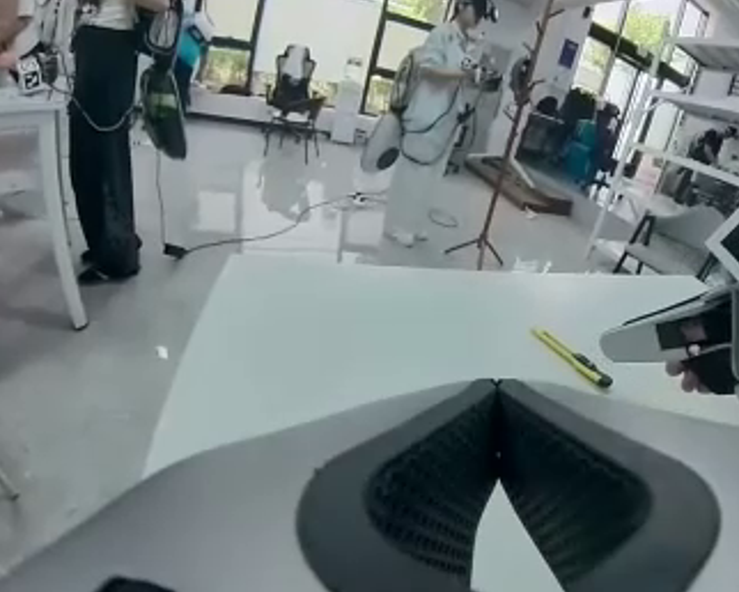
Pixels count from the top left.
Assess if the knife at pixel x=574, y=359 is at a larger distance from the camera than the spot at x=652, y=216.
No.

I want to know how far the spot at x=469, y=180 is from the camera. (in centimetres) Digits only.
402.3

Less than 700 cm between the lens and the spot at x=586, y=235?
Yes.

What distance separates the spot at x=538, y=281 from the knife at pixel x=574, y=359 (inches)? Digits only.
6.5

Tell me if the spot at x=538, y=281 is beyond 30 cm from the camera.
Yes.

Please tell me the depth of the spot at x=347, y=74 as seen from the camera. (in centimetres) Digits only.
402.0

